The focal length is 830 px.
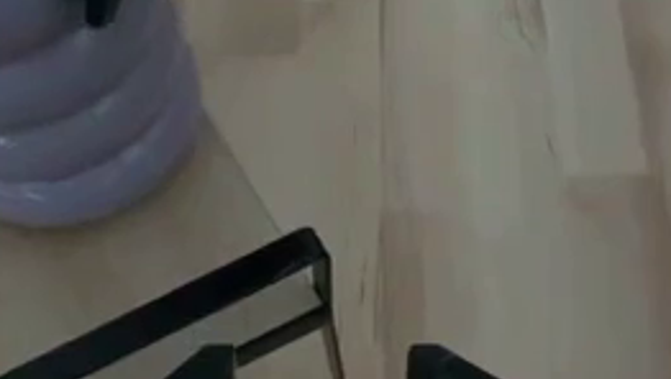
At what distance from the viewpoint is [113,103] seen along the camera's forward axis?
215mm

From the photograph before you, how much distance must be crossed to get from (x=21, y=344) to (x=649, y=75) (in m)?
0.363

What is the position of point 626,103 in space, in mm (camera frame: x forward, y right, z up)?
(453, 151, 44)

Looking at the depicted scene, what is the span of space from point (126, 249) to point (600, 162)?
27.5 centimetres

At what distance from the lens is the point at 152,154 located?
0.235m

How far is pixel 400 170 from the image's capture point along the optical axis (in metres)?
0.436

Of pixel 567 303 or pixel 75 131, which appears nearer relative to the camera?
pixel 75 131

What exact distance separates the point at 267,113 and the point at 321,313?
23.3 centimetres

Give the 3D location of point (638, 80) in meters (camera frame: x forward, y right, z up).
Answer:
(0.461, 0.160, 0.057)

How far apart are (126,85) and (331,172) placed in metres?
0.228

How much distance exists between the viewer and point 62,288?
0.237 metres

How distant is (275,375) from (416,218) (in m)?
0.107

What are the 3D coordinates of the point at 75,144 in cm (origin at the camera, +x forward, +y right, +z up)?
(21.8, -7.0, 1.2)

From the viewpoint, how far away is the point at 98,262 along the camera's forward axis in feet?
0.793

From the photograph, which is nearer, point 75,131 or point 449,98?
point 75,131

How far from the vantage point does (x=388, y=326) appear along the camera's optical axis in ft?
1.275

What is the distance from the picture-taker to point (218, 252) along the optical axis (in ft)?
0.799

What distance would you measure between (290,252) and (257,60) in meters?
0.285

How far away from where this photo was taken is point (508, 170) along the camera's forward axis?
43.4 cm

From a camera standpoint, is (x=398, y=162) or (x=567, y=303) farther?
(x=398, y=162)

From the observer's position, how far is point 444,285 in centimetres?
40.0

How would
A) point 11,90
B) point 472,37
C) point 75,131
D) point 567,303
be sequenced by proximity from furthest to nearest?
point 472,37 > point 567,303 > point 75,131 > point 11,90

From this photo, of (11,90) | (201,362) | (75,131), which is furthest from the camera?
(75,131)
